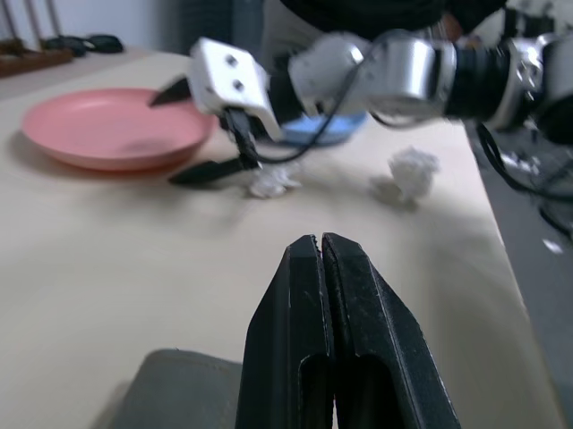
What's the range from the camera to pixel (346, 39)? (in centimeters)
28 centimeters.
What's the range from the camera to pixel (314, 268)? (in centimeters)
7 centimeters.
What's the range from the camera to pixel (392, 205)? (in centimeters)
35 centimeters.
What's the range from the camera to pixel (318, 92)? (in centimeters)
29 centimeters.
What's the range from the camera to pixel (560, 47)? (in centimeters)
26 centimeters.
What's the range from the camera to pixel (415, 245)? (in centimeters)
31 centimeters.
